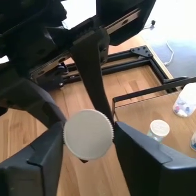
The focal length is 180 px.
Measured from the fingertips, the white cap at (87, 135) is 11 mm away.
